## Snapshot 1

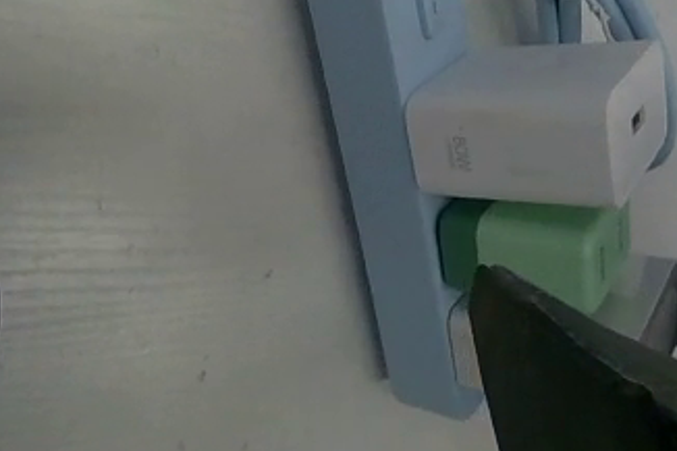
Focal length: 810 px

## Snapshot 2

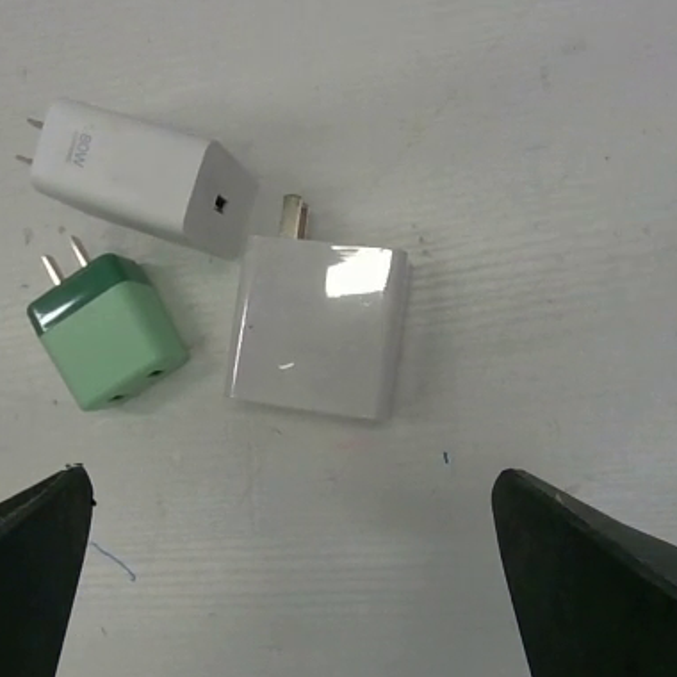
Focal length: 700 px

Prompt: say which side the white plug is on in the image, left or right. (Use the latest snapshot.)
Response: left

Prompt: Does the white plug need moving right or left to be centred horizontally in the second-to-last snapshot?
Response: left

